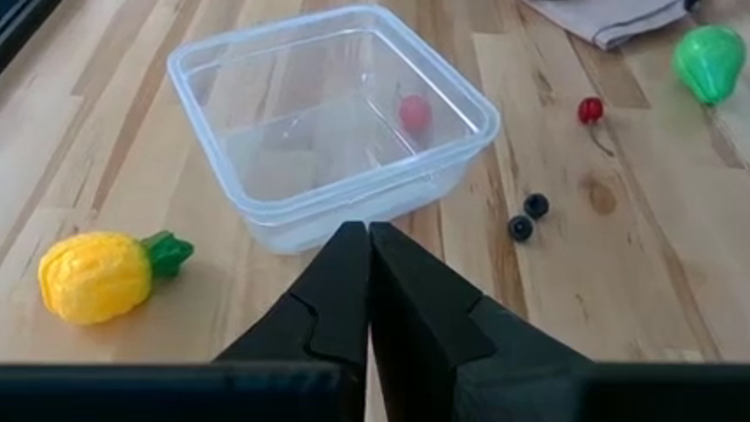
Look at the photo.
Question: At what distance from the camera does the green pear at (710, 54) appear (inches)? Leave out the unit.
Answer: 17

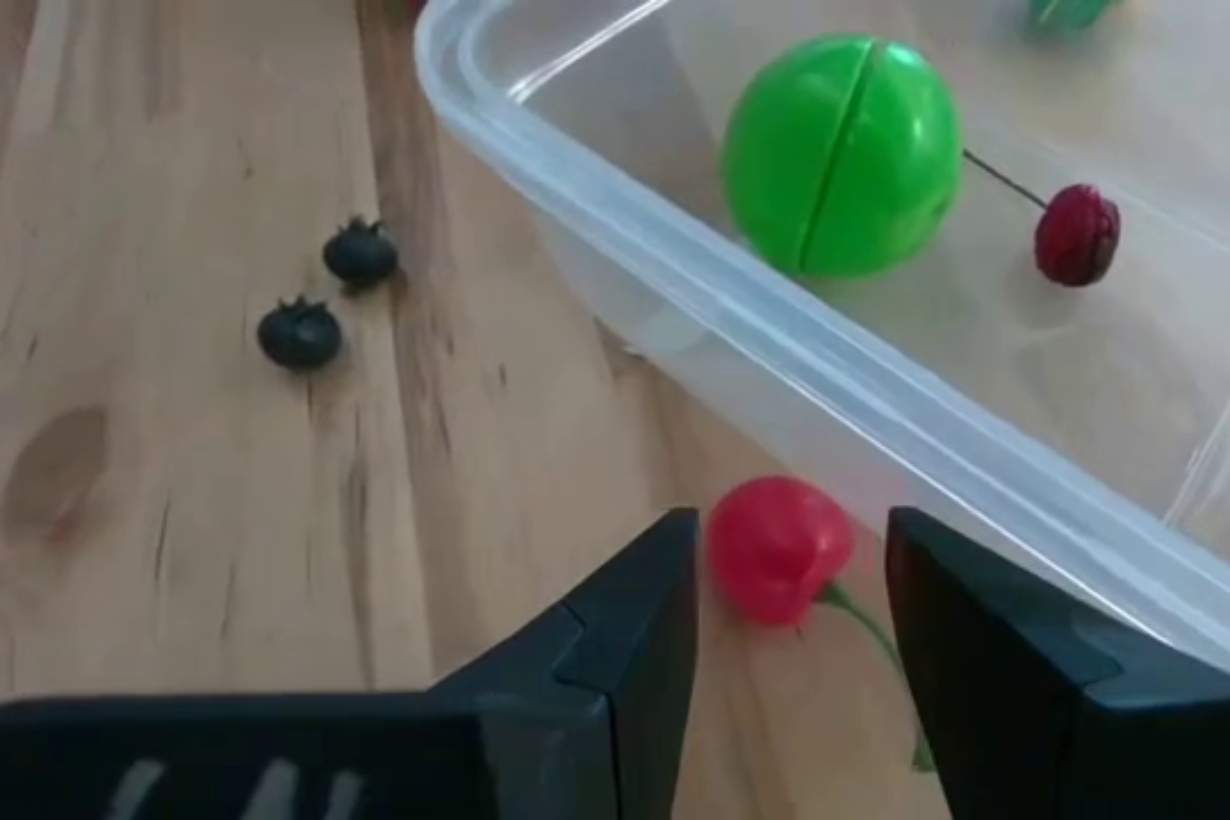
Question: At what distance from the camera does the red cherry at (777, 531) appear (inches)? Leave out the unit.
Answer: 5

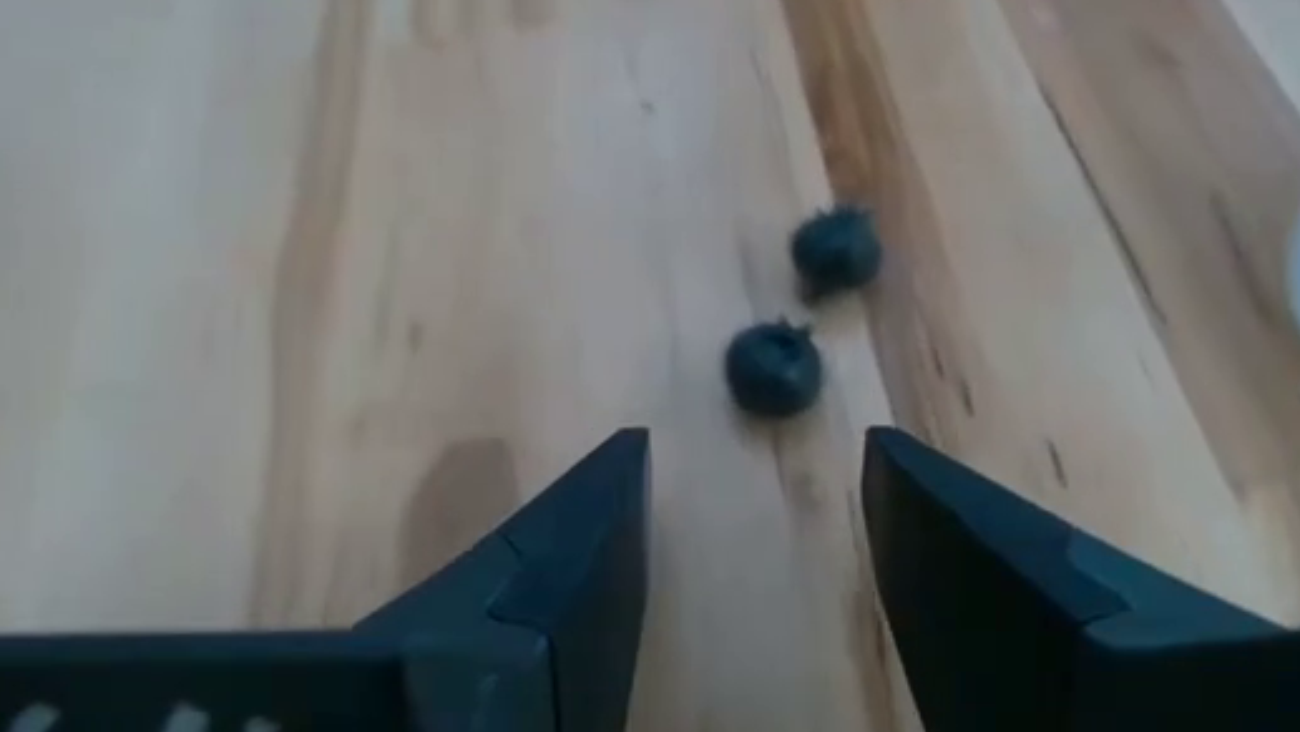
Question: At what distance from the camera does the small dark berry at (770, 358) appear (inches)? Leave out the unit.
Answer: 5

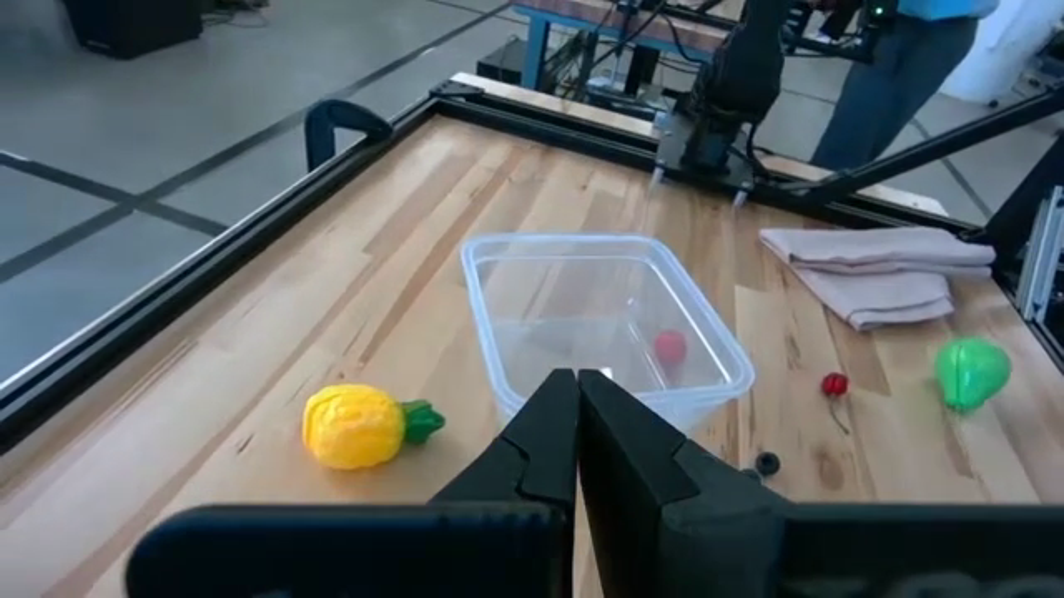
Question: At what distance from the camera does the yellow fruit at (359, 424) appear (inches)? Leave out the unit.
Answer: 12

